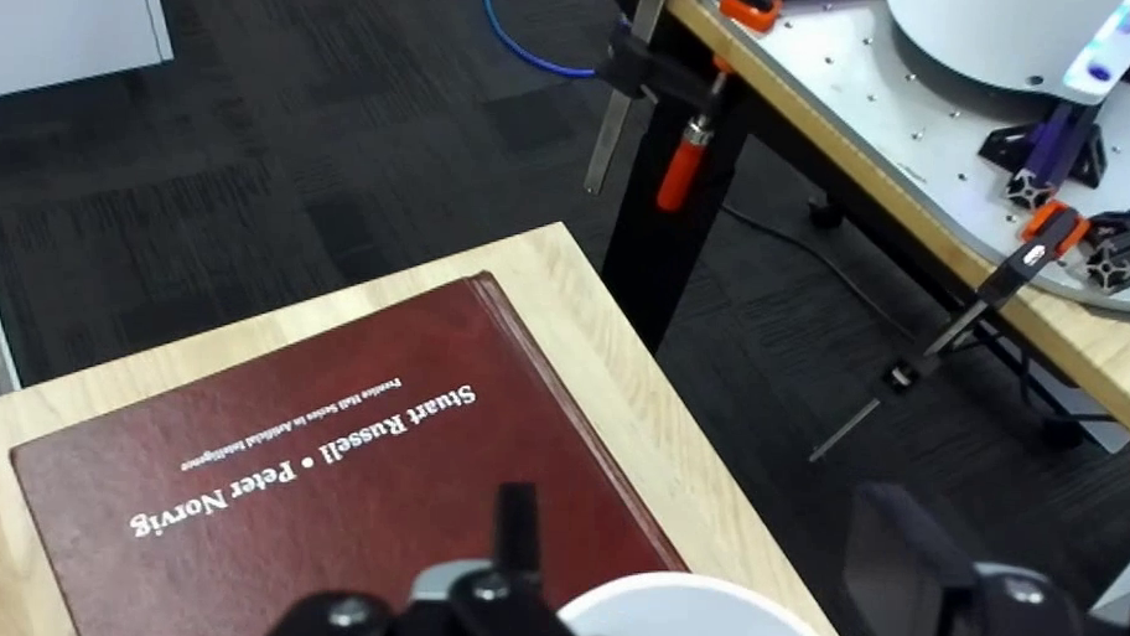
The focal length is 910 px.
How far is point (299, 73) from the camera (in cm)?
168.3
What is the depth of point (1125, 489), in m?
1.51
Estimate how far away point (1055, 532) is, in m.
1.45
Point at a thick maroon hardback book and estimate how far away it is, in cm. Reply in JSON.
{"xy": [295, 480], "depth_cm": 33.2}
